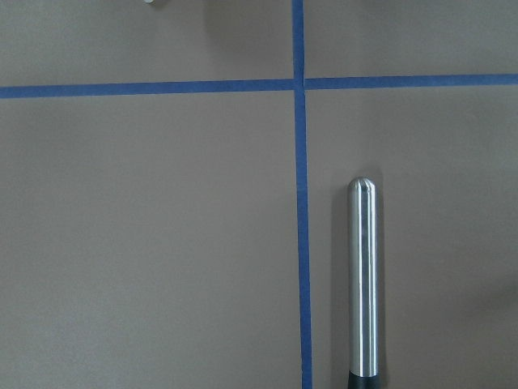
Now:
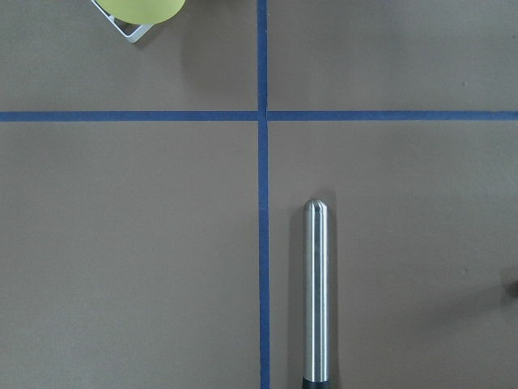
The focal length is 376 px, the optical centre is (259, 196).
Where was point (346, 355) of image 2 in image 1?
[394, 346]
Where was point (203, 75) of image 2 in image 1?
[231, 39]
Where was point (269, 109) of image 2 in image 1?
[306, 76]
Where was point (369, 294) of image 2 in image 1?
[419, 280]
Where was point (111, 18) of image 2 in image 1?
out of view
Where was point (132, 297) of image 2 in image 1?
[160, 291]
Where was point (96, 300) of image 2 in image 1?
[121, 294]
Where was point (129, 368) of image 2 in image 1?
[160, 366]
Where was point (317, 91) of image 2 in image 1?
[361, 54]
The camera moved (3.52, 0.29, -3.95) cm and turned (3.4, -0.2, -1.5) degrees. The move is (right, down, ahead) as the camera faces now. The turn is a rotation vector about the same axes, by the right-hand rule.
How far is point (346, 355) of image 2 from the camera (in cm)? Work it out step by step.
Same point in image 1: (394, 346)
Lens distortion: small
Corrected for the turn = (394, 346) rotated by (-3.4, 0.2, 1.5) degrees = (395, 376)
Shift in x = 395 - 346 = 49 px
Pixels from centre = 395 - 259 = 136 px
Depth = (focal length · move right - pixels from centre · move ahead) / shift = (376 · 3.52 - 136 · (-3.95)) / 49 = (1323.52 - (-537.2)) / 49 = 1860.72 / 49 = 38.0 cm
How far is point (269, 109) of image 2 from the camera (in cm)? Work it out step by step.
Same point in image 1: (306, 76)
Lens distortion: small
Corrected for the turn = (306, 76) rotated by (-3.4, 0.2, 1.5) degrees = (309, 101)
Shift in x = 309 - 269 = 40 px
Pixels from centre = 309 - 259 = 50 px
Depth = (focal length · move right - pixels from centre · move ahead) / shift = (376 · 3.52 - 50 · (-3.95)) / 40 = (1323.52 - (-197.5)) / 40 = 1521.02 / 40 = 38.0 cm
